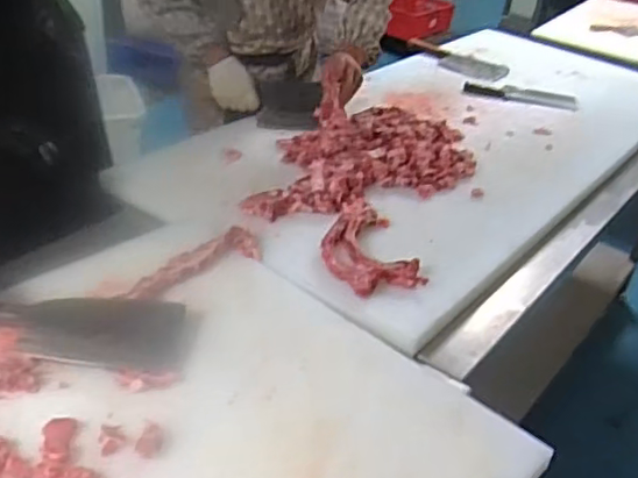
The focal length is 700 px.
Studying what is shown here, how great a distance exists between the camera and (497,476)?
2.861ft

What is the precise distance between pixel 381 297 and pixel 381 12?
2.108 ft

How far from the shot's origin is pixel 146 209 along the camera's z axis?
1.377m

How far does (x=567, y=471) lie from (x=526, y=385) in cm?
27.6

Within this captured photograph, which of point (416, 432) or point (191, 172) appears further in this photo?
point (191, 172)

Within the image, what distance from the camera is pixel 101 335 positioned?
101.2cm

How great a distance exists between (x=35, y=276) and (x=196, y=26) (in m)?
0.712

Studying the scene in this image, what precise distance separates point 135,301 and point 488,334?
1.881ft

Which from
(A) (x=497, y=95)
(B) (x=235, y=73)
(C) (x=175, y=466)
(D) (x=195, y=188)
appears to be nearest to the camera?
(C) (x=175, y=466)

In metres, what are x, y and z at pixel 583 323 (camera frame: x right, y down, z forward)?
(0.876, 0.281, 2.265)

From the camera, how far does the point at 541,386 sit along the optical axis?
6.985ft

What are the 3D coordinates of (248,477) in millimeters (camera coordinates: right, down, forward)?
(-86, 291, 832)

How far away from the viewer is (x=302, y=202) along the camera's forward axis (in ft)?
4.428

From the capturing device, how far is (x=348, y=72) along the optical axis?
4.385 feet

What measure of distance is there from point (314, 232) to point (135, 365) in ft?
1.538

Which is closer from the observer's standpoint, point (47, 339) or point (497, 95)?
point (47, 339)

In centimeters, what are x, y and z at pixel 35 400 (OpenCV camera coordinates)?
(-37.3, 21.4, 91.8)

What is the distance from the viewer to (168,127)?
266.3 centimetres

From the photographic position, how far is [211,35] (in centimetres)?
158.9

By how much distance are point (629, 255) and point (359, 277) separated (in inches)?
60.17

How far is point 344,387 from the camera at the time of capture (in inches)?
38.16

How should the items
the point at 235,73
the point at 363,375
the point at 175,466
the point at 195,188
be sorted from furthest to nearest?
the point at 235,73
the point at 195,188
the point at 363,375
the point at 175,466

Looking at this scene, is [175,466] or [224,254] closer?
[175,466]
